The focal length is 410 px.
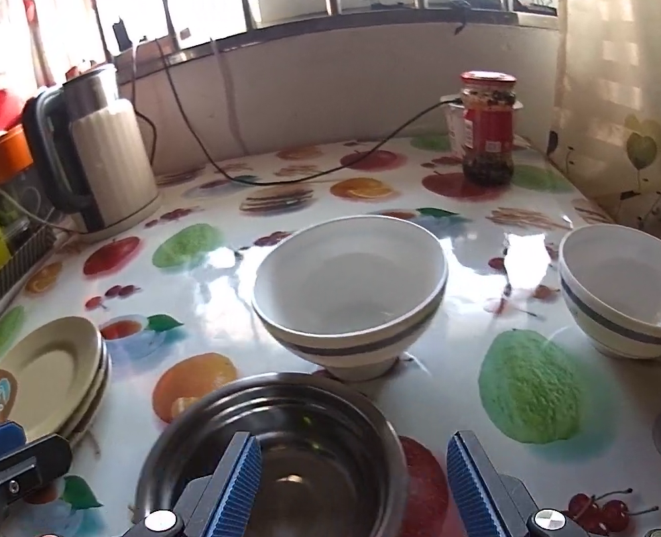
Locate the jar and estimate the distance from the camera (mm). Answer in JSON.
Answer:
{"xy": [488, 129], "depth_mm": 426}

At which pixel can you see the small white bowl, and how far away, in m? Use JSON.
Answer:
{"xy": [634, 295], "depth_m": 0.227}

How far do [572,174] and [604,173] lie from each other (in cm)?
5.6

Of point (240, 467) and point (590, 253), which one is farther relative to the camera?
point (590, 253)

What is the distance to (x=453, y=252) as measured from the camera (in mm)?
348

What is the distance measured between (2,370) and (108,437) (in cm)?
14.9

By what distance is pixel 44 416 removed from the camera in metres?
0.23

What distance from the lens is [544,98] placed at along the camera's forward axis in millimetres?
595

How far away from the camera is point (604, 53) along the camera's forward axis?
40.9 cm

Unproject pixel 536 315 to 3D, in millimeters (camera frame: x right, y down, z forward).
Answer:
(149, 31, 268)

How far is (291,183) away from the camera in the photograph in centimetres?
54.9

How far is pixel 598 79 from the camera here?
0.44m

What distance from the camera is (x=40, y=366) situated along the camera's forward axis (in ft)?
0.90

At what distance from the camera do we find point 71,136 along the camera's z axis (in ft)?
1.44

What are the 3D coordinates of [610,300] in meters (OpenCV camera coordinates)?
(0.194, 0.015, 0.234)

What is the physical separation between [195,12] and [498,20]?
1.659ft

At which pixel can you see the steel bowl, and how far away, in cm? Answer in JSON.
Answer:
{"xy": [279, 487], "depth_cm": 19.1}

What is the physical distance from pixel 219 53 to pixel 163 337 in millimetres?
524

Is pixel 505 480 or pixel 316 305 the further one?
pixel 316 305

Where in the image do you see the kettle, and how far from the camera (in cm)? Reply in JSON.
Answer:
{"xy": [100, 149], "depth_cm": 46.8}

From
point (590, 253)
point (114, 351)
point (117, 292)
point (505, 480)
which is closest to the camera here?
point (505, 480)

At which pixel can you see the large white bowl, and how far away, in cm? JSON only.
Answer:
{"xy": [352, 295], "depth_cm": 25.0}
